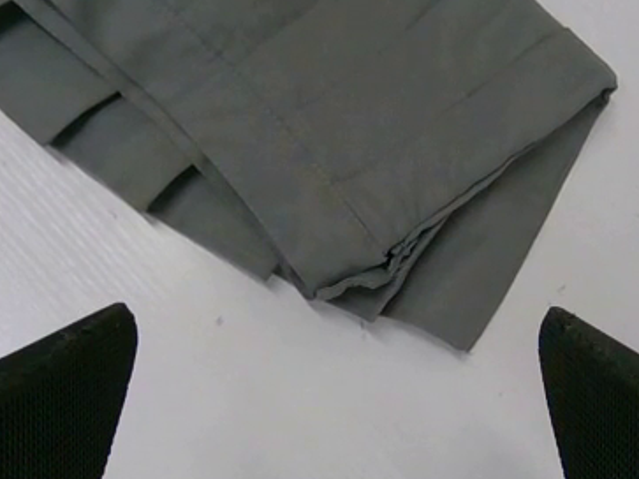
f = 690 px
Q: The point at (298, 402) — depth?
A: Roughly 34.9cm.
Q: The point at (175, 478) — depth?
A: Roughly 34.4cm.
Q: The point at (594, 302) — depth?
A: Roughly 36.0cm.
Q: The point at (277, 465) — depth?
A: Roughly 34.6cm.
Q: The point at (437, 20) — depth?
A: Roughly 34.8cm.
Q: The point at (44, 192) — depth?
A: Roughly 35.4cm.
